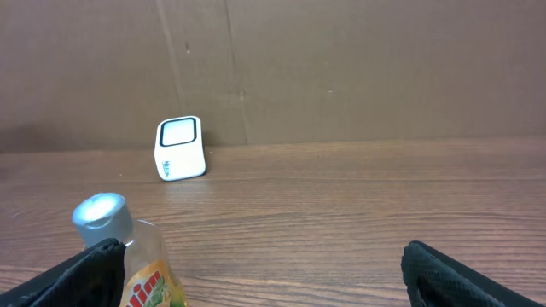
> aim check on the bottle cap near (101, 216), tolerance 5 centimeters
no
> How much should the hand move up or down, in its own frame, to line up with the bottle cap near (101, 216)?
4.2 centimeters down
